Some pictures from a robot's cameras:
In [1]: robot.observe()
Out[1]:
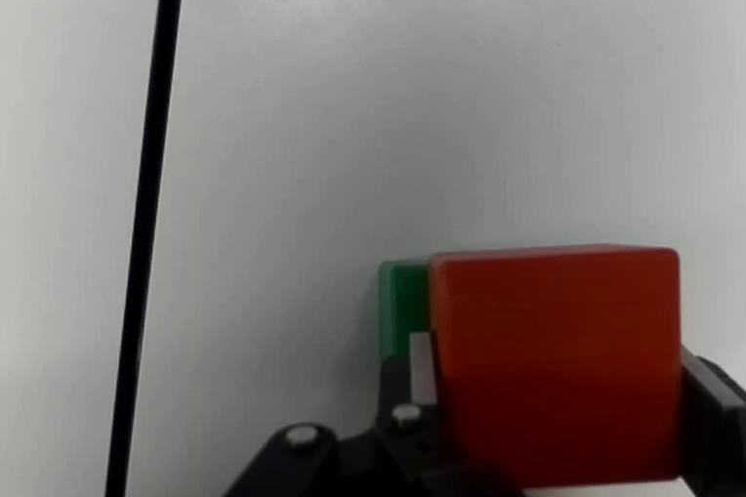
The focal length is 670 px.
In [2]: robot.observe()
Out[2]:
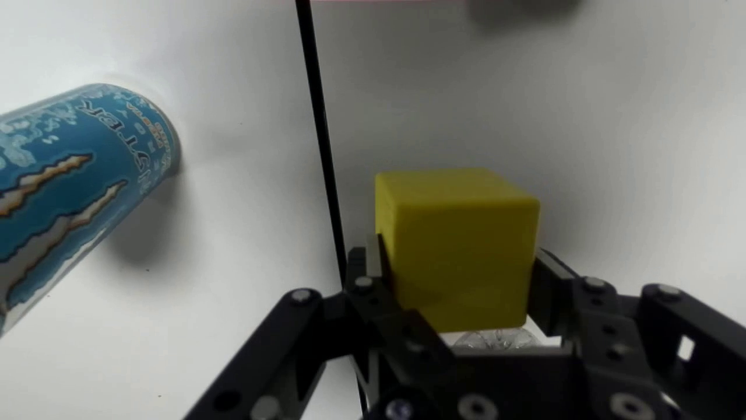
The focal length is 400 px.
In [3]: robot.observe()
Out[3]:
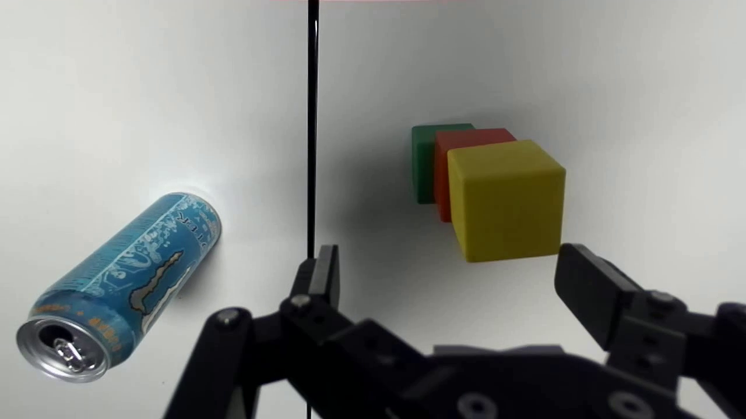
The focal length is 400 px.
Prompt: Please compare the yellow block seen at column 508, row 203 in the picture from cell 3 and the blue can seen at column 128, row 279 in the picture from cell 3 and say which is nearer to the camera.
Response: The nearer one is the yellow block.

